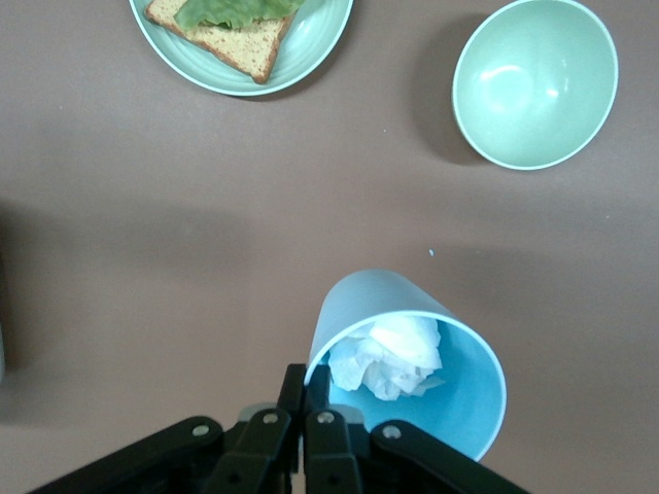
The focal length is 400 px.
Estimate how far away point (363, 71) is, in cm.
37.8
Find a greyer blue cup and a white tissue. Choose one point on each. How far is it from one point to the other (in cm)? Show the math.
Greyer blue cup: pixel (463, 411), depth: about 16.6 cm
White tissue: pixel (389, 355), depth: about 17.8 cm
Gap across the image: about 3.6 cm
Depth gap = 17.8 - 16.6 = 1.2 cm
Total distance = sqrt(gap across the image^2 + depth gap^2) = sqrt(3.6^2 + 1.2^2) = 3.8 cm
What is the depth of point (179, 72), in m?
0.35
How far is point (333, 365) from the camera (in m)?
0.18
